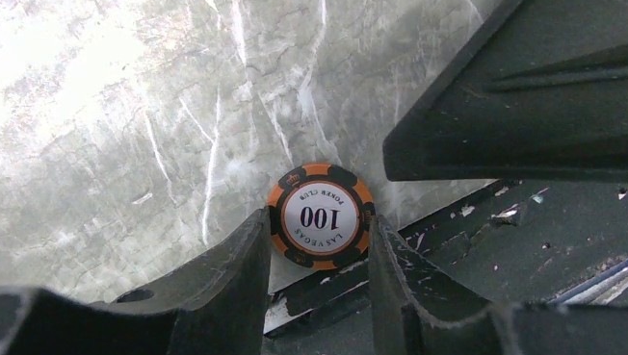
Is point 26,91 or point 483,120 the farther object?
point 26,91

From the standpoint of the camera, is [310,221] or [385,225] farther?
[310,221]

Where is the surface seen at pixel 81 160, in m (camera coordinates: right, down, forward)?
(-0.077, -0.006, 0.142)

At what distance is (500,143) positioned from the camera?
10.3cm

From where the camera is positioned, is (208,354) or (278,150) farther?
(278,150)

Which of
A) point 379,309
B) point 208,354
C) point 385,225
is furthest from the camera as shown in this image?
point 385,225

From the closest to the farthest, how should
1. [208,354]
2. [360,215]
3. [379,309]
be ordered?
[208,354] < [379,309] < [360,215]

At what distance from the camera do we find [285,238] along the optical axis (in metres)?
0.152

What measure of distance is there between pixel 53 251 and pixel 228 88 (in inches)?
3.23

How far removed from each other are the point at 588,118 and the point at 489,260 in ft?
0.305

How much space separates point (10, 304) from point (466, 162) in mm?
99

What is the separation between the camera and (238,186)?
0.496 ft

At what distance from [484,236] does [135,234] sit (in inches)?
5.31

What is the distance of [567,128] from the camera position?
0.095 metres

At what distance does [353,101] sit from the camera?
15.0 cm

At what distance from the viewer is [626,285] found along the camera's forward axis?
7.06 inches

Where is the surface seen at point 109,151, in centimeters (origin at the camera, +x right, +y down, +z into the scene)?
(-6.8, -0.9, 14.3)

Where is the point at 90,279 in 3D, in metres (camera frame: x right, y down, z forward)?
(-0.079, 0.036, 0.151)

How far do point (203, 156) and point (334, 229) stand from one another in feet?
0.173

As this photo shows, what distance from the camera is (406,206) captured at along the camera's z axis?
16.2 centimetres

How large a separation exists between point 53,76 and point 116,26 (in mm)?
25

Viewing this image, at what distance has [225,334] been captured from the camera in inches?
3.23

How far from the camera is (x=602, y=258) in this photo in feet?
0.587
